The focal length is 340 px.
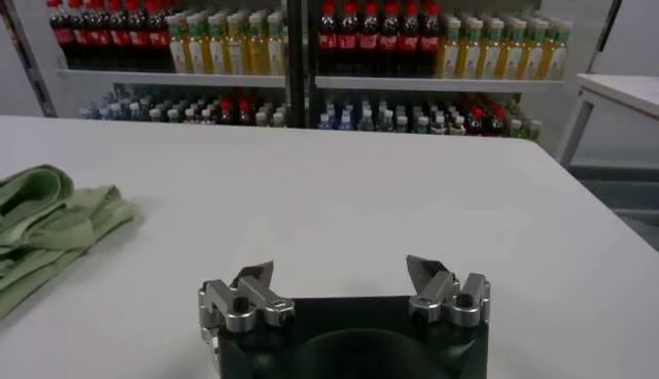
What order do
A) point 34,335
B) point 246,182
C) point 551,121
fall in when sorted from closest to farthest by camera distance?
point 34,335 → point 246,182 → point 551,121

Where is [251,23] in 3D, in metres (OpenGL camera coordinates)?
(-0.284, 0.593, -1.182)

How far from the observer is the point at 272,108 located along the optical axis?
4.581ft

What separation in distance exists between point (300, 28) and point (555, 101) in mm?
997

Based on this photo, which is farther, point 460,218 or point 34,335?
point 460,218

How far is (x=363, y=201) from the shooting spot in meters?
0.403

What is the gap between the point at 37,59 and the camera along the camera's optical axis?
4.093 feet

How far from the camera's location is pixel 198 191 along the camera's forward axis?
42.0cm

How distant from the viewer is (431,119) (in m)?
1.304

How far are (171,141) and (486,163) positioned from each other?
0.485 meters

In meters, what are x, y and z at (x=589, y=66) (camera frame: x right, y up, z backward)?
(0.812, 0.402, -1.072)

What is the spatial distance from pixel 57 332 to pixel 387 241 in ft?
0.915

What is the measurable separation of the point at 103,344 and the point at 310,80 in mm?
1053

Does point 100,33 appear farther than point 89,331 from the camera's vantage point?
Yes

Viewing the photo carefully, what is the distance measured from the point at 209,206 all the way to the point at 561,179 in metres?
0.451

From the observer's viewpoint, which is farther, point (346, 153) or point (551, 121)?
point (551, 121)

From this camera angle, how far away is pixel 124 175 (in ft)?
1.481

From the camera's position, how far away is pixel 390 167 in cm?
47.6

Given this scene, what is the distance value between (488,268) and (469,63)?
3.488 ft

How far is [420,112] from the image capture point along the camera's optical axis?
134.6 cm

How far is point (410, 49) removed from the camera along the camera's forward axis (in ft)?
3.858

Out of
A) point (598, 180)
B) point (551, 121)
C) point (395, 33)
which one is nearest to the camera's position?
point (395, 33)

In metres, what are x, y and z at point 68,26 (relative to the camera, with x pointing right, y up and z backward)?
(-0.948, 0.598, -1.212)
